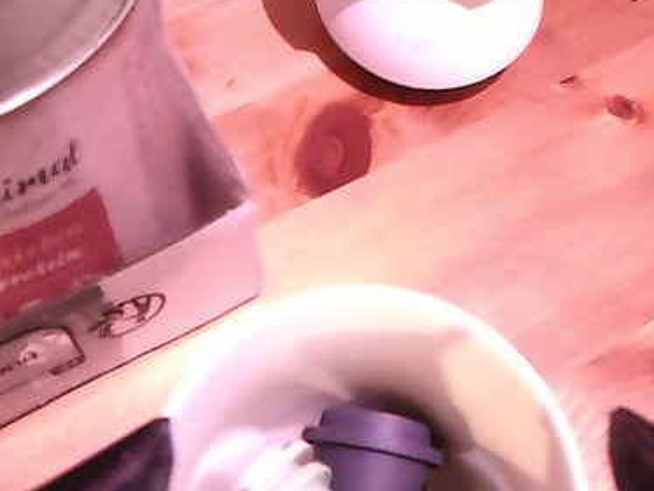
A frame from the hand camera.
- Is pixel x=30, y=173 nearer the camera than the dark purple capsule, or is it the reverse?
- Pixel x=30, y=173.
